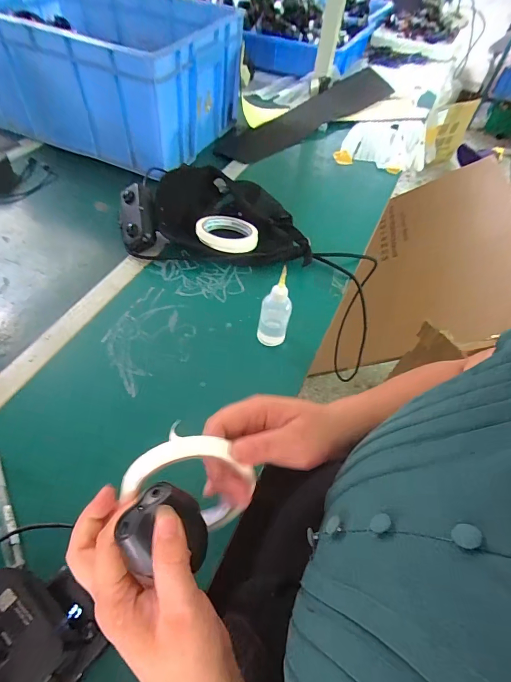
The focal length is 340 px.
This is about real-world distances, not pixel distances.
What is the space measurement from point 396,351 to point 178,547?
1362mm

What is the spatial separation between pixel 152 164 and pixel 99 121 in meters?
0.114

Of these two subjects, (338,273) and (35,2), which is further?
(35,2)

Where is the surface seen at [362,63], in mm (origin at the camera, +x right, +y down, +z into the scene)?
(308, -803, 1125)

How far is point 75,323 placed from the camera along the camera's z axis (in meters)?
0.467

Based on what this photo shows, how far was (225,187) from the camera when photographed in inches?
24.05

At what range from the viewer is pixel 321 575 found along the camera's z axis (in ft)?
0.626

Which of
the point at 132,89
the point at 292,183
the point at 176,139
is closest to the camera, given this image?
the point at 132,89

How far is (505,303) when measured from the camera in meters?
1.228

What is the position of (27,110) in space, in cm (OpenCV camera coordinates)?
(-46.0, -45.5, 71.9)

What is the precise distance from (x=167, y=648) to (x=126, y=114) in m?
0.779

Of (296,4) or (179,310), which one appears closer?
(179,310)

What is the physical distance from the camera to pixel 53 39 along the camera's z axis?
60.9 cm

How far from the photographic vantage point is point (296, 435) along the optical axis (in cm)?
25.5

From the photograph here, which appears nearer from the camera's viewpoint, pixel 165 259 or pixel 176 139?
pixel 165 259

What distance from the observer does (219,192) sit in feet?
2.014

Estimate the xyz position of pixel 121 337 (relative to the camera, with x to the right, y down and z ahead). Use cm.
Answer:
(-18.2, -0.2, 45.8)

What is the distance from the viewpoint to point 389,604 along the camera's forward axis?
15.3 cm

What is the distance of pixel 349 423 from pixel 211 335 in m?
0.243

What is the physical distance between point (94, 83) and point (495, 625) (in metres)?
0.843

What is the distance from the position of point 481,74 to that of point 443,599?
9.513 feet

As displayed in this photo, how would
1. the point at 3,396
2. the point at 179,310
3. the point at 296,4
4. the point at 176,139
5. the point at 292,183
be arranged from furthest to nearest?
1. the point at 296,4
2. the point at 292,183
3. the point at 176,139
4. the point at 179,310
5. the point at 3,396

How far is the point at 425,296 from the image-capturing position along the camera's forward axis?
1351 millimetres
